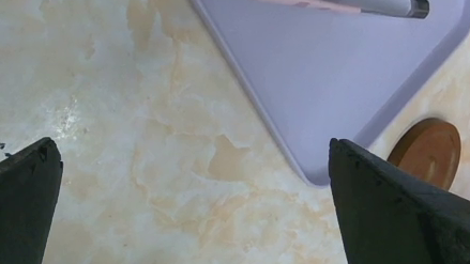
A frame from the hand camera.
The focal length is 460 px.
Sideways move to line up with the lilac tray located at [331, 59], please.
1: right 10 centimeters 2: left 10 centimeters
1
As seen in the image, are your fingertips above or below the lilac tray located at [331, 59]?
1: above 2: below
2
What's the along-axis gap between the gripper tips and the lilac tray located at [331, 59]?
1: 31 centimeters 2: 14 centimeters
2
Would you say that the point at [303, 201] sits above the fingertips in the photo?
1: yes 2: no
2
